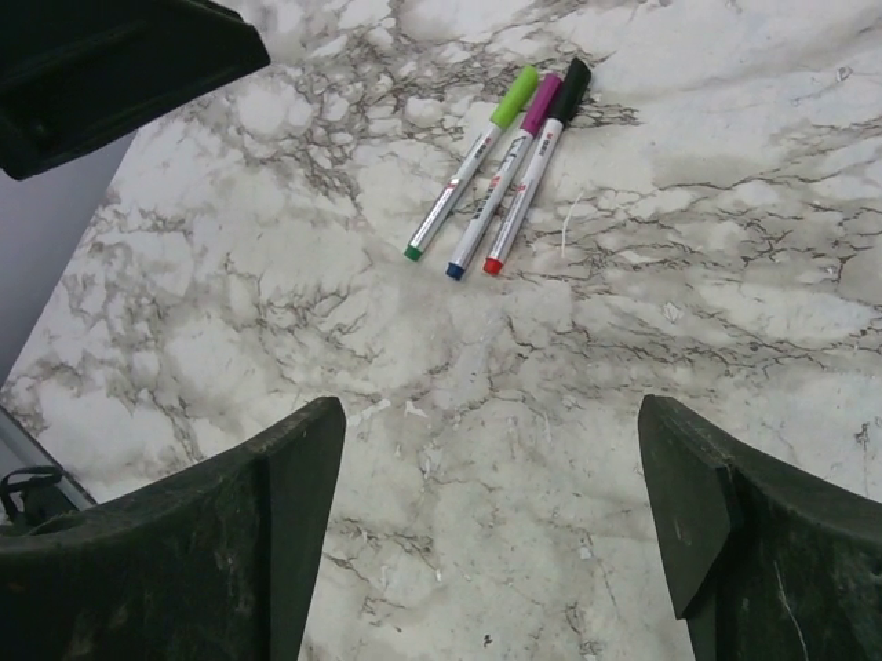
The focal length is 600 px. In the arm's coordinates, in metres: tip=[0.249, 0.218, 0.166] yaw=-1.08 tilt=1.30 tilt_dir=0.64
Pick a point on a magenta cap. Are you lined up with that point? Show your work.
Magenta cap: at (538, 110)
Spot straight below the gripper: (653, 484)
Offset right in the image ≈ -0.045 m
Offset up in the image ≈ 0.223 m
Image right, in the arm's axes = (cos(yaw), sin(yaw)) = (cos(-1.08), sin(-1.08)) = (0.471, -0.882)
Image up, in the arm's axes = (-sin(yaw), cos(yaw)) = (0.882, 0.471)
Move = offset right × image right + offset up × image up = -0.045 × (0.471, -0.882) + 0.223 × (0.882, 0.471) = (0.175, 0.145) m
New position = tip + move = (0.249, 0.218) + (0.175, 0.145) = (0.424, 0.363) m
Length of the move = √(0.175² + 0.145²) = 0.227 m
Lined up (within 0.02 m)? 0.227 ≥ 0.02, so no
